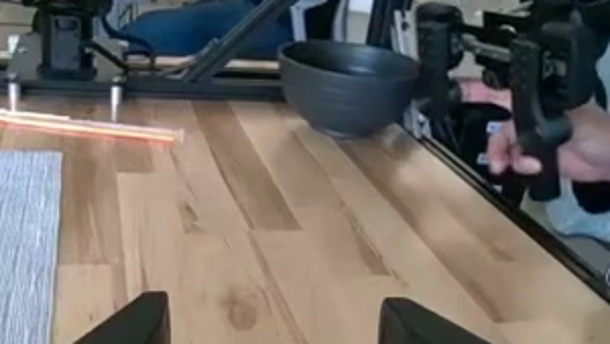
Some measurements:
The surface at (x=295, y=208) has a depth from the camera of 55 centimetres.
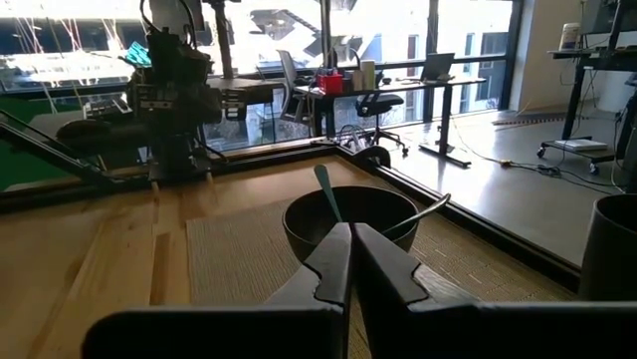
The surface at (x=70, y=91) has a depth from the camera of 274 centimetres.
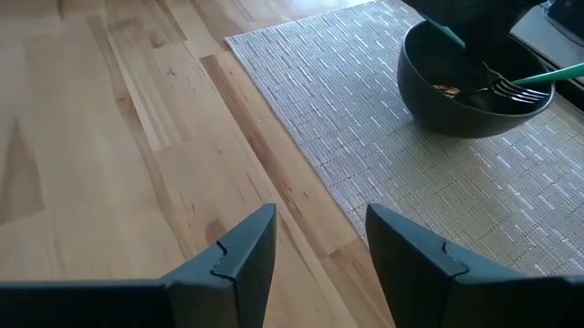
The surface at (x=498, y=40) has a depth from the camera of 28 centimetres.
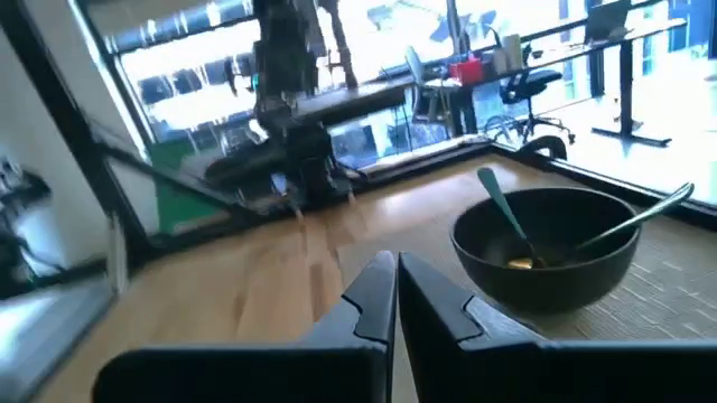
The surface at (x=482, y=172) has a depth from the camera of 38 centimetres.
